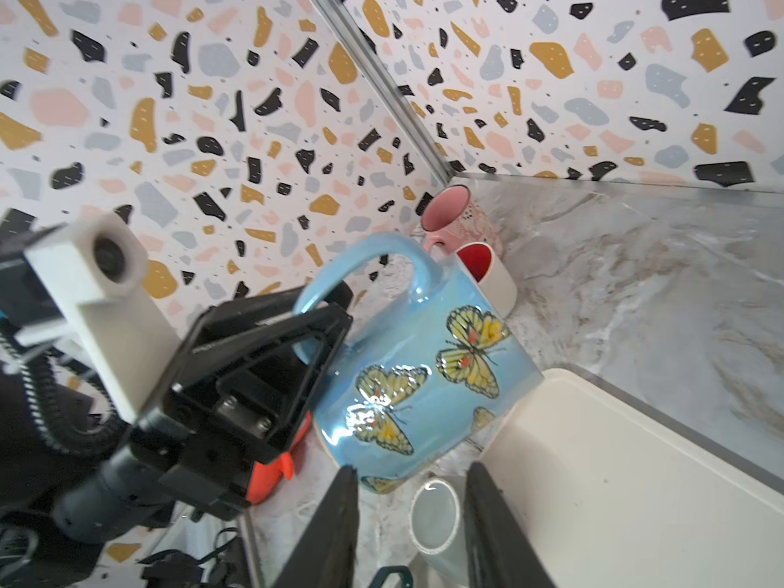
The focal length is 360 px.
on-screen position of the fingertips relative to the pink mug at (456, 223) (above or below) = below
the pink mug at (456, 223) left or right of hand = right
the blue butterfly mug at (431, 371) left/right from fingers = right by 0.008 m
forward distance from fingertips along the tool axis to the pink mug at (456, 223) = 0.423 m
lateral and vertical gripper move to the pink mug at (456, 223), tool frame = right by 0.060 m; down by 0.076 m
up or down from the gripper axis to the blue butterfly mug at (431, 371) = down
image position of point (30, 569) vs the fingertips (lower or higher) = lower
